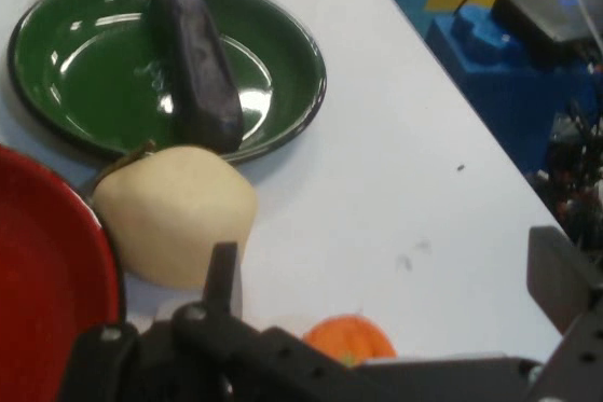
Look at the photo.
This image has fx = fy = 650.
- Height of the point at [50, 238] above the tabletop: 0.9 inches.
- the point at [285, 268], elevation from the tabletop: 0.0 inches.
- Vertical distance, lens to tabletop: 12.5 inches.
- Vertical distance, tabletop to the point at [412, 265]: 0.0 inches.
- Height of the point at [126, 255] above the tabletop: 1.0 inches.
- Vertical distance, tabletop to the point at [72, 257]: 1.0 inches.
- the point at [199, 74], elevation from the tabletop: 1.5 inches.
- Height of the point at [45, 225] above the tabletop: 0.9 inches.
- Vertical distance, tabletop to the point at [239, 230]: 1.9 inches.
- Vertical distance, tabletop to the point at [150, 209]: 2.3 inches.
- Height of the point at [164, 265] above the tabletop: 1.2 inches.
